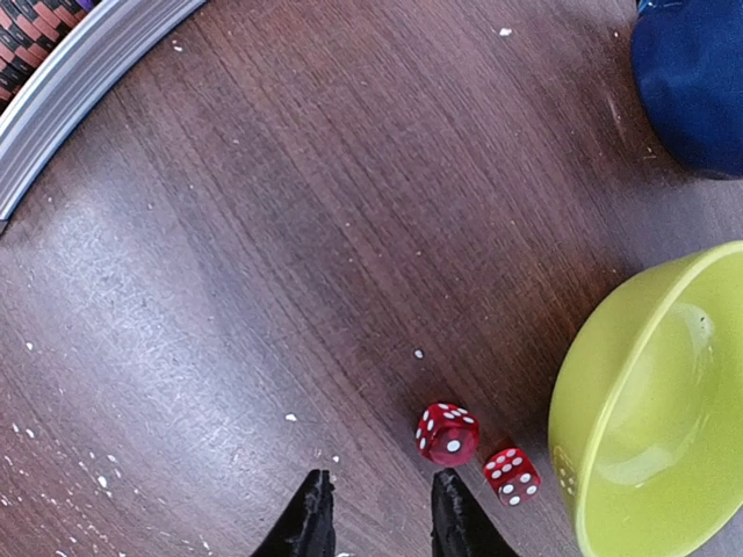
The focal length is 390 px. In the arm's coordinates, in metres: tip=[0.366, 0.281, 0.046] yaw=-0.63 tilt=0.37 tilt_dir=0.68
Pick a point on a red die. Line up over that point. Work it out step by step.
Red die: pixel (447, 435)
Going straight down, the gripper lands at: (373, 433)
Offset right in the image ≈ 0.021 m
Offset up in the image ≈ 0.005 m
Image right, in the arm's axes = (cos(yaw), sin(yaw)) = (cos(-0.63), sin(-0.63)) = (0.808, -0.589)
Image up, in the arm's axes = (-sin(yaw), cos(yaw)) = (0.589, 0.808)
Move = offset right × image right + offset up × image up = 0.021 × (0.808, -0.589) + 0.005 × (0.589, 0.808) = (0.020, -0.008) m
Target = tip + move = (0.366, 0.281) + (0.020, -0.008) = (0.386, 0.273) m
Length of the move = √(0.020² + (-0.008)²) = 0.022 m
Lined up before moving (within 0.02 m)? 0.022 ≥ 0.02, so no
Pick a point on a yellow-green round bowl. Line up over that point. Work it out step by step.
Yellow-green round bowl: pixel (646, 412)
Going straight down, the gripper lands at: (373, 433)
Offset right in the image ≈ 0.108 m
Offset up in the image ≈ -0.003 m
Image right, in the arm's axes = (cos(yaw), sin(yaw)) = (cos(-0.63), sin(-0.63)) = (0.808, -0.589)
Image up, in the arm's axes = (-sin(yaw), cos(yaw)) = (0.589, 0.808)
Move = offset right × image right + offset up × image up = 0.108 × (0.808, -0.589) + (-0.003) × (0.589, 0.808) = (0.085, -0.066) m
Target = tip + move = (0.366, 0.281) + (0.085, -0.066) = (0.451, 0.215) m
Length of the move = √(0.085² + (-0.066)²) = 0.108 m
Lined up before moving (within 0.02 m)? 0.108 ≥ 0.02, so no
